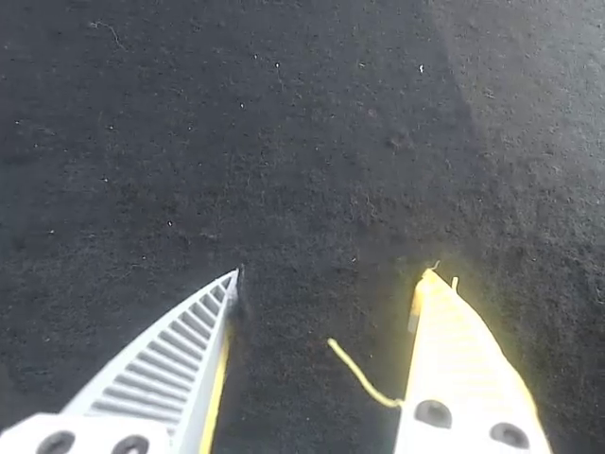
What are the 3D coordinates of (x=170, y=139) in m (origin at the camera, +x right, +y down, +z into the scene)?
(-0.058, -0.039, 0.205)

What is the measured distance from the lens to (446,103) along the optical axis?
0.889 ft

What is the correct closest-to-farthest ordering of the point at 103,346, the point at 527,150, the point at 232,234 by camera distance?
the point at 103,346, the point at 232,234, the point at 527,150

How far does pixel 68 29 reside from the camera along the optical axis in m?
0.219

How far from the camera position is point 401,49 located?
0.927 ft

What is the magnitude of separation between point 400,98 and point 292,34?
0.250 ft

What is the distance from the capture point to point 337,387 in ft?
0.570

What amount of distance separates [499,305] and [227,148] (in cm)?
15.5

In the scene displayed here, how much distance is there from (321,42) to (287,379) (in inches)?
7.81

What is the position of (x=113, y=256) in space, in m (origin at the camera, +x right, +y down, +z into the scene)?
(-0.072, 0.015, 0.173)

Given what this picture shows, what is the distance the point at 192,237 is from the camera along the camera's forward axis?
7.31 inches

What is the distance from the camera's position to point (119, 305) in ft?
0.543

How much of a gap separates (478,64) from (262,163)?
0.610 feet

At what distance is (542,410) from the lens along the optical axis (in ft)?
0.631

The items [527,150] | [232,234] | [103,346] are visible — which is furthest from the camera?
[527,150]

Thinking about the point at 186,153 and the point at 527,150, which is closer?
the point at 186,153

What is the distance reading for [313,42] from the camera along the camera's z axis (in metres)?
0.264

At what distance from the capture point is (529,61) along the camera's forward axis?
1.049 feet

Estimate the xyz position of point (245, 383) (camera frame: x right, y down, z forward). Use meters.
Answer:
(-0.018, 0.062, 0.165)

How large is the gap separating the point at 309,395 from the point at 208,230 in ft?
0.264

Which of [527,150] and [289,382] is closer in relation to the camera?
[289,382]

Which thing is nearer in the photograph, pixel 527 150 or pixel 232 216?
pixel 232 216

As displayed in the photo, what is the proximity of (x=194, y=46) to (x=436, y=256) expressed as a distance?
0.170 metres
